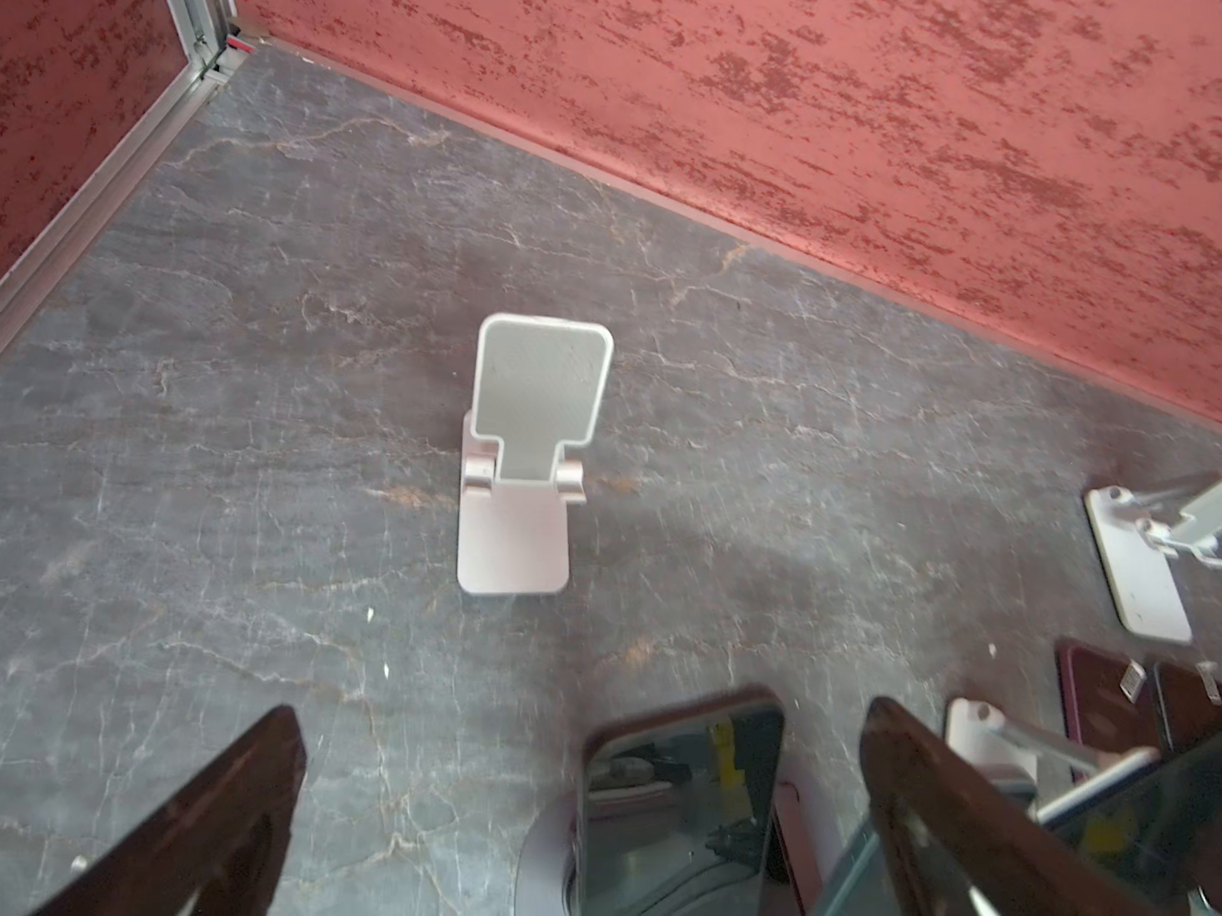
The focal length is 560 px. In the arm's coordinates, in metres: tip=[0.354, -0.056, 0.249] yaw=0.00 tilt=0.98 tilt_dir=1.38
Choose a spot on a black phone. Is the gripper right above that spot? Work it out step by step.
Black phone: at (680, 772)
Going straight down, the gripper lands at: (462, 726)
Error right in the image ≈ 0.056 m
Error up in the image ≈ -0.012 m
Image right, in the arm's axes = (cos(yaw), sin(yaw)) = (cos(0.00), sin(0.00)) = (1.000, 0.000)
Image up, in the arm's axes = (-sin(yaw), cos(yaw)) = (0.000, 1.000)
Move = error right × image right + error up × image up = 0.056 × (1.000, 0.000) + (-0.012) × (0.000, 1.000) = (0.056, -0.012) m
New position = tip + move = (0.354, -0.056) + (0.056, -0.012) = (0.410, -0.068) m
Distance to move = √(0.056² + (-0.012)²) = 0.057 m
Lined up (within 0.02 m)? 0.057 ≥ 0.02, so no
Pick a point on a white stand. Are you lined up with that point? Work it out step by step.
White stand: at (541, 359)
Going straight down, the gripper lands at: (462, 726)
Error right in the image ≈ 0.014 m
Error up in the image ≈ 0.149 m
Image right, in the arm's axes = (cos(yaw), sin(yaw)) = (cos(0.00), sin(0.00)) = (1.000, 0.000)
Image up, in the arm's axes = (-sin(yaw), cos(yaw)) = (0.000, 1.000)
Move = error right × image right + error up × image up = 0.014 × (1.000, 0.000) + 0.149 × (0.000, 1.000) = (0.014, 0.149) m
New position = tip + move = (0.354, -0.056) + (0.014, 0.149) = (0.368, 0.093) m
Distance to move = √(0.014² + 0.149²) = 0.150 m
Lined up (within 0.02 m)? 0.150 ≥ 0.02, so no
